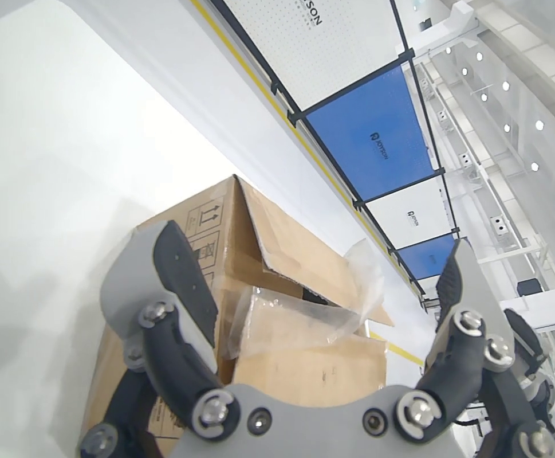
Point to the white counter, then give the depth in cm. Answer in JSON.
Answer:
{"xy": [30, 156], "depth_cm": 28.4}

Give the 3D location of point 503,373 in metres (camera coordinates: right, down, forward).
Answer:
(0.065, 0.042, 0.069)

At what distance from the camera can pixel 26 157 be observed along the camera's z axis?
281 mm

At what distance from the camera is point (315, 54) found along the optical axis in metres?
2.076

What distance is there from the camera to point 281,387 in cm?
21.0

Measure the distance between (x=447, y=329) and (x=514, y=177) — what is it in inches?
276.32

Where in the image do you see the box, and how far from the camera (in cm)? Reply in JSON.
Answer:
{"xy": [311, 372], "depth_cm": 24.6}

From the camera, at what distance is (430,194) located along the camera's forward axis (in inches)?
123.74

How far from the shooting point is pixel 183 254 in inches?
4.25

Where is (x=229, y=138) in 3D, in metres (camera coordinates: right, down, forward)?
(-0.276, -0.533, 1.656)

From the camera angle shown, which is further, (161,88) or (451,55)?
(451,55)

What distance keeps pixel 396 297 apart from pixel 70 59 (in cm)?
404.6

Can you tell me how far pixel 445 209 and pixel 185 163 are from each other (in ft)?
12.198

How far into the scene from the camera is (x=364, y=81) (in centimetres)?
219.9

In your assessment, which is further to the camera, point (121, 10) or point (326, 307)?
point (121, 10)

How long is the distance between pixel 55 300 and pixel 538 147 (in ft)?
22.019

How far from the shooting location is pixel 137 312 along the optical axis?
8.4cm

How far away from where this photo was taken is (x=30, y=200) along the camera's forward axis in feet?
0.899
